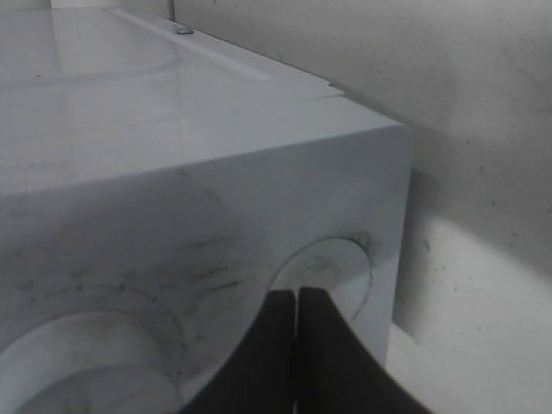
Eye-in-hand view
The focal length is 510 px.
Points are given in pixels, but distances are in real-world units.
Tell me the distance between the spot at pixel (434, 392) and the spot at pixel (135, 62).
Answer:
15.6 cm
Straight-line distance, the spot at pixel (348, 154) to the spot at pixel (370, 382)?
Answer:
6.1 cm
what is distance of the spot at pixel (370, 382) to the camera
Answer:
7.9 cm
Tell me how far into the scene the spot at pixel (135, 62) sits, measured from the camera.
Answer:
18.6 cm
How far apart are the spot at pixel (372, 213) and the spot at pixel (134, 397) in real space, point to point?
Answer:
7.2 cm
Which is more close to camera, the spot at pixel (434, 392) or the spot at pixel (134, 397)?
Answer:
The spot at pixel (134, 397)
How far is the spot at pixel (348, 154) from me, looking through this camera?
Answer:
12.5 cm
what is distance of the spot at pixel (380, 90) to the camera
Answer:
16.8 cm
